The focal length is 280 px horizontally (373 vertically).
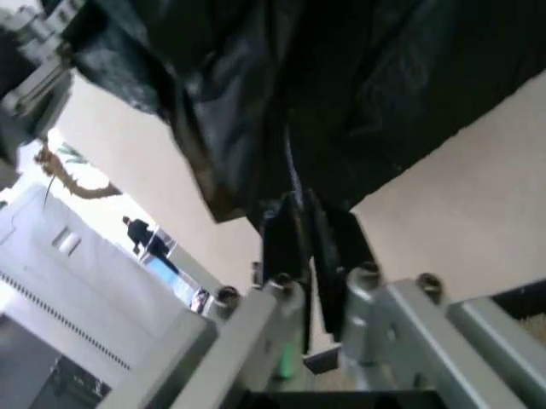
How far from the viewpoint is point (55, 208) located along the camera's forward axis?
113.2 cm

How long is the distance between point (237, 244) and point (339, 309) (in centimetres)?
55.5

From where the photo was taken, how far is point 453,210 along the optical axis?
0.413 m

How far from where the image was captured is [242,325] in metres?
0.071

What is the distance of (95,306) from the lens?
1.109m

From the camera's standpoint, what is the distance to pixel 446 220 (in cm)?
42.5

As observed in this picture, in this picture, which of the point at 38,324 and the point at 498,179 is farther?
the point at 38,324

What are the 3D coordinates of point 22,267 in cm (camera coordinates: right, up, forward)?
(-91.1, -16.9, 101.4)

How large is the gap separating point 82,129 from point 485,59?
704mm

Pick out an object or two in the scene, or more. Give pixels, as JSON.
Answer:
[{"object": "plastic there", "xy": [286, 158]}]

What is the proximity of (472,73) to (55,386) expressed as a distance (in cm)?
350.0

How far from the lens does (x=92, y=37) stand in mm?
199

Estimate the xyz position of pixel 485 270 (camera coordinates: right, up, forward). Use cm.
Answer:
(35.0, -7.8, 44.8)

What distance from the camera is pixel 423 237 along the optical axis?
456 millimetres

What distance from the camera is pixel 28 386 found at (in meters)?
2.585

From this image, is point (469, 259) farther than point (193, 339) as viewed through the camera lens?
Yes

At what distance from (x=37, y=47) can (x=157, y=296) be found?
1190 millimetres

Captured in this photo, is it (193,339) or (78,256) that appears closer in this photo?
(193,339)
